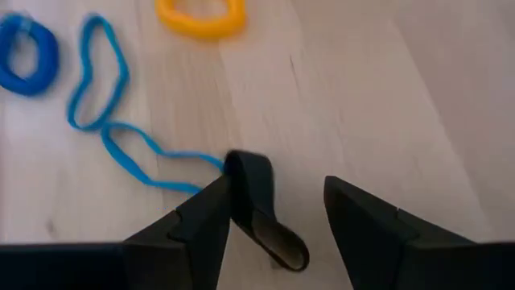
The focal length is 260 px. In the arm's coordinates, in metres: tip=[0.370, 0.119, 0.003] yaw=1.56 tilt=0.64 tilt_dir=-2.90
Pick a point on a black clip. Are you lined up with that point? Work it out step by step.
Black clip: pixel (261, 211)
Where the gripper would land if lowered vertically: (285, 191)
Gap right in the picture ≈ -0.008 m
Gap up in the picture ≈ -0.009 m
Picture right, in the arm's axes = (cos(yaw), sin(yaw)) = (cos(1.56), sin(1.56)) = (0.011, 1.000)
Picture up, in the arm's axes = (-sin(yaw), cos(yaw)) = (-1.000, 0.011)
Move = gap right × picture right + gap up × picture up = -0.008 × (0.011, 1.000) + (-0.009) × (-1.000, 0.011) = (0.009, -0.008) m
Target = tip + move = (0.370, 0.119) + (0.009, -0.008) = (0.379, 0.111) m
Length of the move = √(0.009² + (-0.008)²) = 0.012 m
Lined up (within 0.02 m)? 0.012 < 0.02, so yes
